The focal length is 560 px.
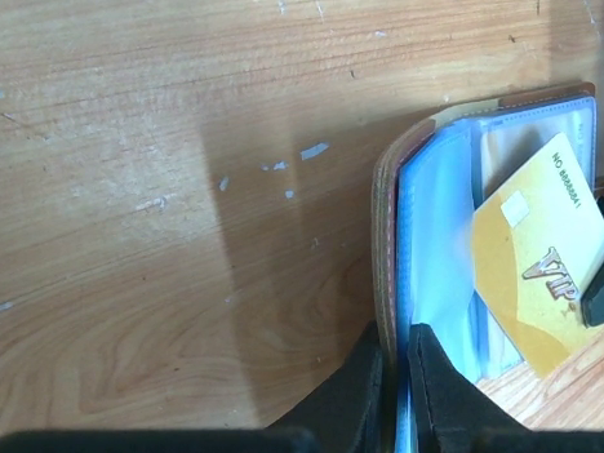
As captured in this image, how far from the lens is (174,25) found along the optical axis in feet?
0.416

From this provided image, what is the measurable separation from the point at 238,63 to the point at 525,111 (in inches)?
3.74

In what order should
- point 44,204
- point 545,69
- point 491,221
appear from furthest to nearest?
point 545,69, point 491,221, point 44,204

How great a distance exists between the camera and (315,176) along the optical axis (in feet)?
0.497

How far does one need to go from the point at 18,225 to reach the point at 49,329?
2.2 centimetres

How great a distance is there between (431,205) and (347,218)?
0.084 ft

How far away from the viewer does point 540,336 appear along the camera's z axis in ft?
0.642

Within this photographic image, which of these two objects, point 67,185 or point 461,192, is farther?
point 461,192

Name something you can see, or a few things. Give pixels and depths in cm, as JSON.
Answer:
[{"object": "gold credit card", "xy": [532, 258], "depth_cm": 18.4}]

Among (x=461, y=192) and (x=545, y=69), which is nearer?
(x=461, y=192)

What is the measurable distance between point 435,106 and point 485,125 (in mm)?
17

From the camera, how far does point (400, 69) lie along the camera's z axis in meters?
0.161

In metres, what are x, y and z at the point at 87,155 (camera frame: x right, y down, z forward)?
(-0.042, -0.014, 0.122)

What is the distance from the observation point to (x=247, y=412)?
0.500ft

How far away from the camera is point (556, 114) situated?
7.14 inches

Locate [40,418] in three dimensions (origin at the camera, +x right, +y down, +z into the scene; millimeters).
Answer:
(-54, 41, 125)

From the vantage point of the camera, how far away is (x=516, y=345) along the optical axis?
193 mm

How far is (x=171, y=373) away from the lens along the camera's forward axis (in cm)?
13.9
